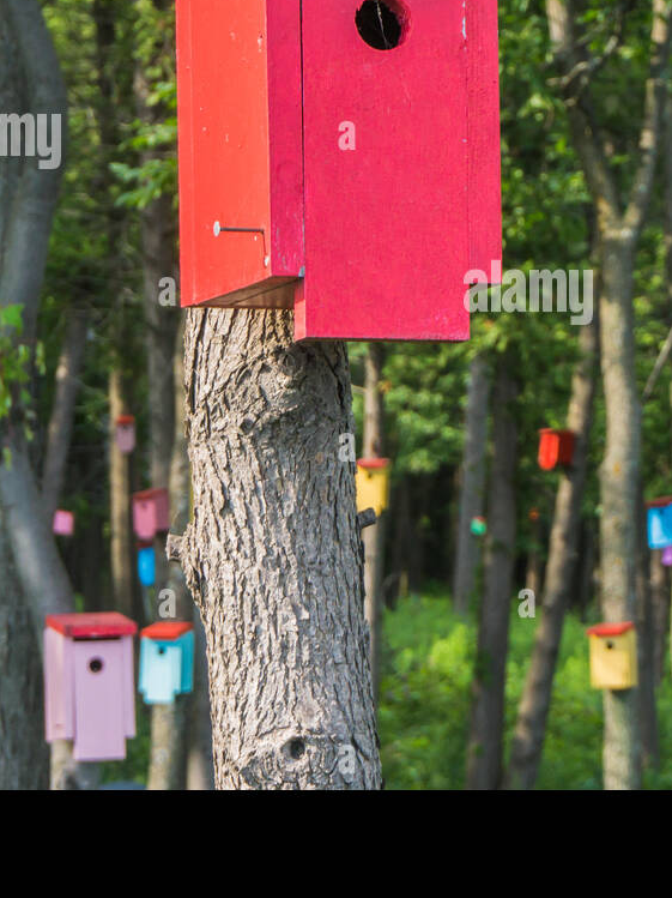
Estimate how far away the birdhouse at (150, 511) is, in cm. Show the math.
Opposite edges: (150, 488), (149, 542)
Physical size: about 38.3 cm
Size in the image = sqrt((150 - 149)^2 + (542 - 488)^2) = 54 px
Focal length: about 1640 px
Depth = focal length * physical size / size in the image = 1640 * 38.3 / 54 = 1163.2 cm
